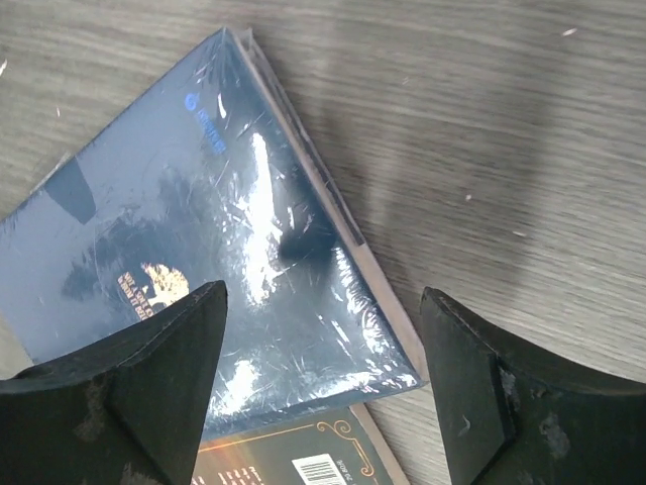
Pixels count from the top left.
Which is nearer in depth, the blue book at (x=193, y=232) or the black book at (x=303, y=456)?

the blue book

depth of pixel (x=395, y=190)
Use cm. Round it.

16cm

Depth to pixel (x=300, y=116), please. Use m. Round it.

0.17m

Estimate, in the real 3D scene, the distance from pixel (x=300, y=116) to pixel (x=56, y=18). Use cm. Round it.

12cm

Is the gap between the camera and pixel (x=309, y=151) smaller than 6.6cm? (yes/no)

no

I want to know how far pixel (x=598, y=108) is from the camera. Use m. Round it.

0.13m

